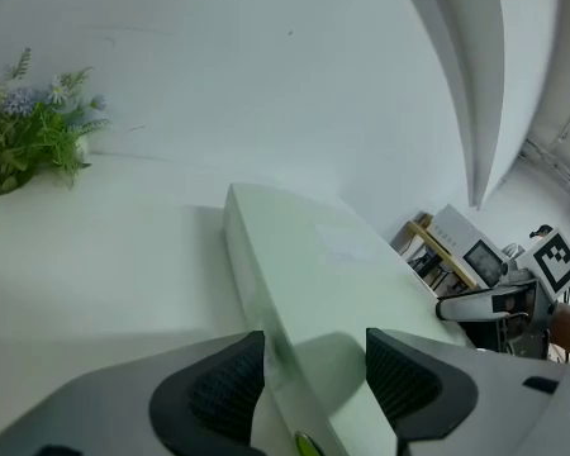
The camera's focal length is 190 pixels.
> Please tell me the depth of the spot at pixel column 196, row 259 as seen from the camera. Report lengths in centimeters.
around 19.3 centimeters
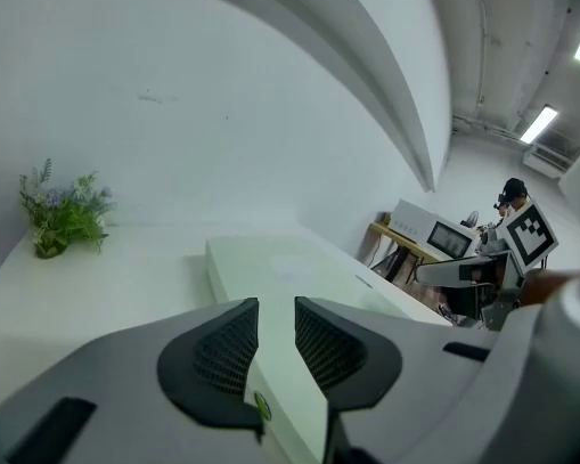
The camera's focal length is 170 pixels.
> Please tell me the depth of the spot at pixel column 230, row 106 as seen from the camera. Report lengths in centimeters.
around 32.9 centimeters
